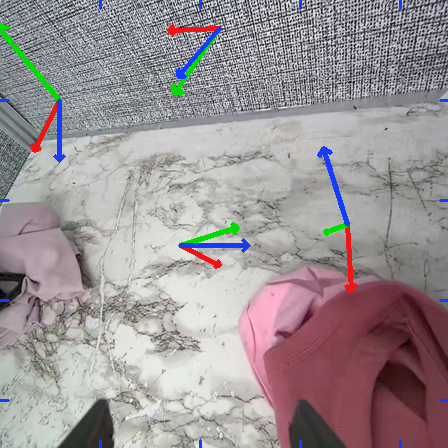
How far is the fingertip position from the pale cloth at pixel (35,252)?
44.2 cm
